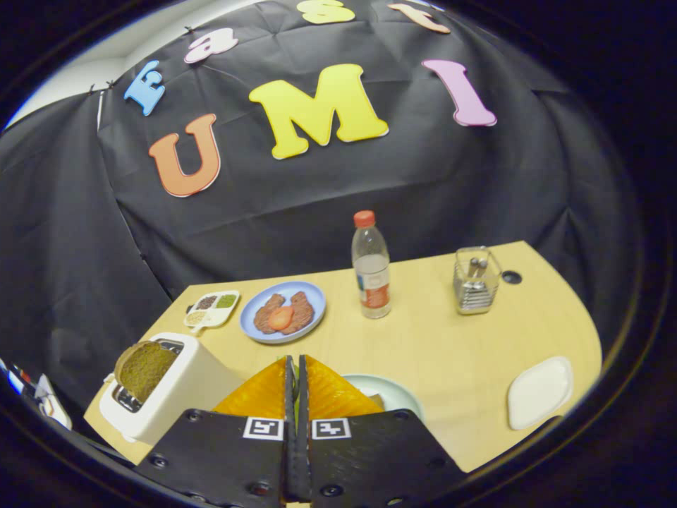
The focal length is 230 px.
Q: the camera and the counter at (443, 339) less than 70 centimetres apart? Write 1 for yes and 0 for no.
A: 1
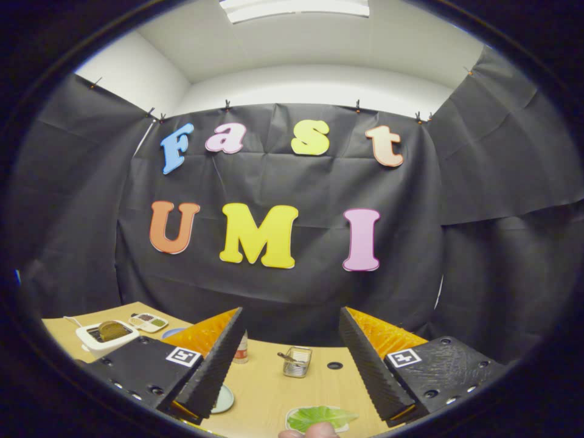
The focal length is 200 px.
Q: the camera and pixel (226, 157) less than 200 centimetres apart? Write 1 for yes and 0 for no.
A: 1
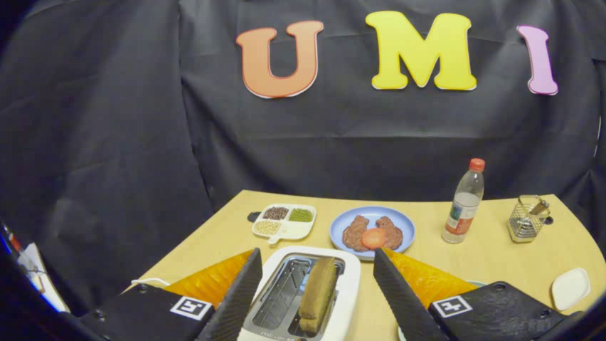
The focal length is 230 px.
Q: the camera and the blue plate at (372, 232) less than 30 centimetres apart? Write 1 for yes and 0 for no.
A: 0
